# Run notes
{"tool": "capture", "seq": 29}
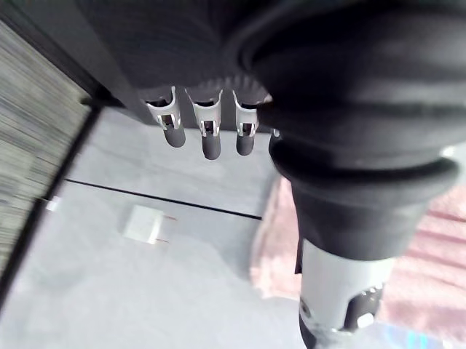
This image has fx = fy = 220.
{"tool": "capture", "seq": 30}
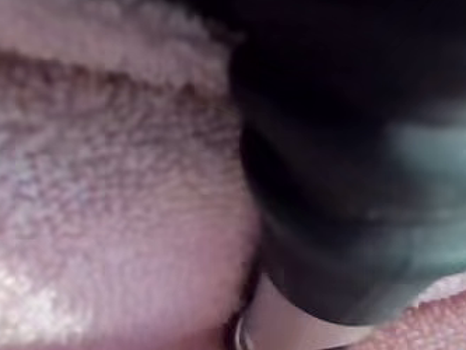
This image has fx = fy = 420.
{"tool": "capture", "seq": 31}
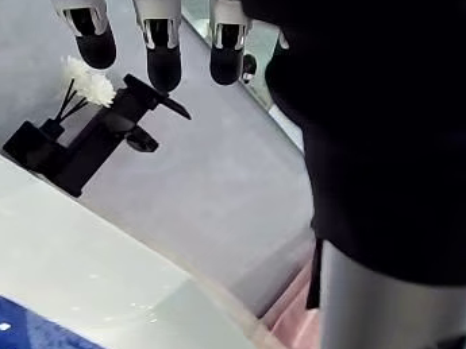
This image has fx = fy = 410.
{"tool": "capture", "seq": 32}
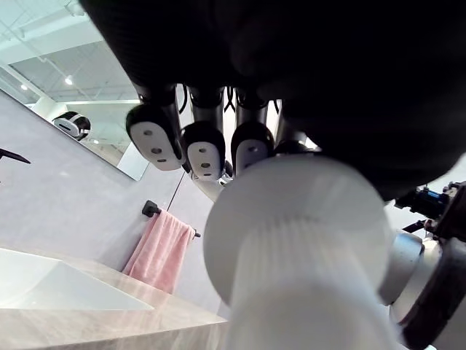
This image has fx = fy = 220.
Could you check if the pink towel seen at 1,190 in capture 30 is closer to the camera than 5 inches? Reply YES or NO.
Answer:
YES
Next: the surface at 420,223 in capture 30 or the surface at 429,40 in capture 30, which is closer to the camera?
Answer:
Closer: the surface at 429,40 in capture 30
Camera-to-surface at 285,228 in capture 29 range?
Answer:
The surface at 285,228 in capture 29 sits about 18.6 inches away.
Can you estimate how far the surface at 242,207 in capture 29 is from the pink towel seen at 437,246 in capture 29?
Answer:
That's roughly 13.7 inches.
